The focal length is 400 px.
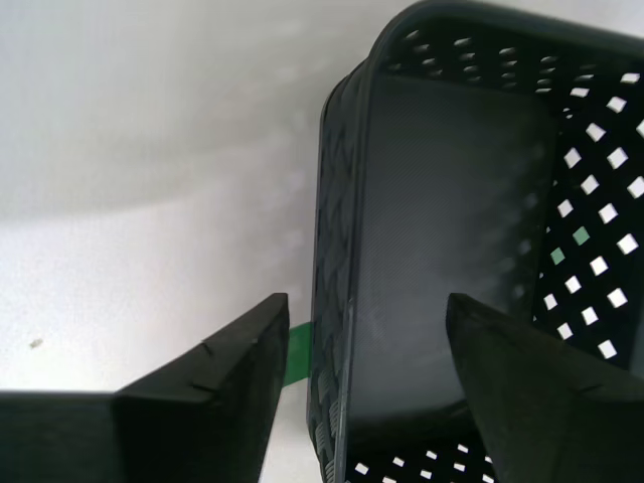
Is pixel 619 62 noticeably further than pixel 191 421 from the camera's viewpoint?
Yes

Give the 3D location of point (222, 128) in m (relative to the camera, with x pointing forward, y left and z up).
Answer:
(0.152, 0.041, 0.045)

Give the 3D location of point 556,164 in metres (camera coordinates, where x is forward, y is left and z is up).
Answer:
(0.203, -0.118, 0.042)

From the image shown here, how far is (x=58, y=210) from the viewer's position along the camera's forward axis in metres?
0.14

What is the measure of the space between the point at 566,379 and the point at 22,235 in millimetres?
166

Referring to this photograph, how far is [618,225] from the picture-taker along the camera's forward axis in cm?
17.1

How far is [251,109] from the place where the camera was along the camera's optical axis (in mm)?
153

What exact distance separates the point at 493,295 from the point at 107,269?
183 mm

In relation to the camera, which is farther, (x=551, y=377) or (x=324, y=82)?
(x=324, y=82)

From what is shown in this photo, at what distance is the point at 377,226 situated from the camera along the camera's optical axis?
182 mm

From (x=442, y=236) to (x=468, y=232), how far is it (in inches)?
0.59

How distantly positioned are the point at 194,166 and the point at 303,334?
0.09 m

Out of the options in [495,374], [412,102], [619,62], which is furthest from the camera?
[412,102]

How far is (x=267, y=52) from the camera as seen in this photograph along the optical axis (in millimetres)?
151

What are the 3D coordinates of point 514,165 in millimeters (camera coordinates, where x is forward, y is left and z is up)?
(198, -93, 40)

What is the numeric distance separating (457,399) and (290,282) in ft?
0.39

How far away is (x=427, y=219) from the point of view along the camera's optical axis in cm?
18.9

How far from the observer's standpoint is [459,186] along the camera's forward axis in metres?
0.19

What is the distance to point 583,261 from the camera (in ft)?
0.62

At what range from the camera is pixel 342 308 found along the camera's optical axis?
4.60 inches

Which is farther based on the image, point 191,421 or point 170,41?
point 170,41

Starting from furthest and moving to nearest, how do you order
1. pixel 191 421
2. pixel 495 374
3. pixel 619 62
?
pixel 619 62
pixel 495 374
pixel 191 421
